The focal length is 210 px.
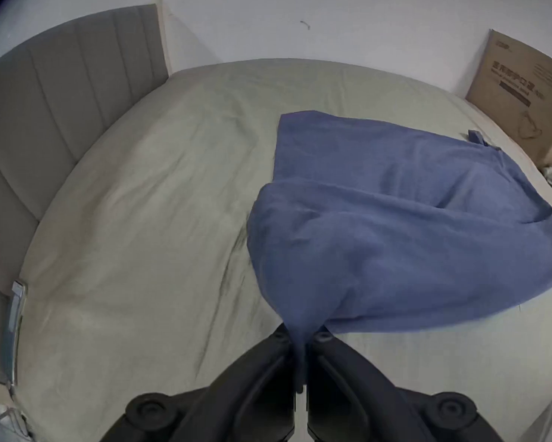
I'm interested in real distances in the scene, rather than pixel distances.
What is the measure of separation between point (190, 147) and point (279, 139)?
137 mm

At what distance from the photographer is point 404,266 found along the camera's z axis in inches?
6.53

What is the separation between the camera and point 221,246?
0.195m

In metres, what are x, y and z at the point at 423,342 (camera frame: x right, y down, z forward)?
(0.124, 0.103, 0.130)

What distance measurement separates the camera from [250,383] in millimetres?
57

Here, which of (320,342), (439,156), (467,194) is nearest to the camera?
(320,342)

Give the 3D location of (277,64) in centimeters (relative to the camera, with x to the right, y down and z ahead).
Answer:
(-1.1, -58.0, 65.3)

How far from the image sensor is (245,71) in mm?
591

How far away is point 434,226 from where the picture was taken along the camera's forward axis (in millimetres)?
188

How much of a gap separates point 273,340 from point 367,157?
0.258 metres

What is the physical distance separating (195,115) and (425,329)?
48.2 centimetres

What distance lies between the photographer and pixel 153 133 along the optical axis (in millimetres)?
349

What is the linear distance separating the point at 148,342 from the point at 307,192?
20.4cm

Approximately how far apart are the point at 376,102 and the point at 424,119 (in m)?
0.125

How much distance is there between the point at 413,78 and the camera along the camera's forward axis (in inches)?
28.45

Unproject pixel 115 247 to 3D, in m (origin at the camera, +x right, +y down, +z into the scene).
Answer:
(-0.186, 0.026, 0.200)

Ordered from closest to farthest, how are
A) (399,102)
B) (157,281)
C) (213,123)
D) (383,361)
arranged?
(383,361) < (157,281) < (213,123) < (399,102)

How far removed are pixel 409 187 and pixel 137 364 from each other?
1.126ft

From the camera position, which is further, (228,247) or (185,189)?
(185,189)

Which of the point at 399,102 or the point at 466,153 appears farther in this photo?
the point at 399,102

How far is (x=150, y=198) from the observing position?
0.241 metres

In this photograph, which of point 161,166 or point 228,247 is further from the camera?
point 161,166

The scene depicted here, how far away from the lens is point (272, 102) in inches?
15.42
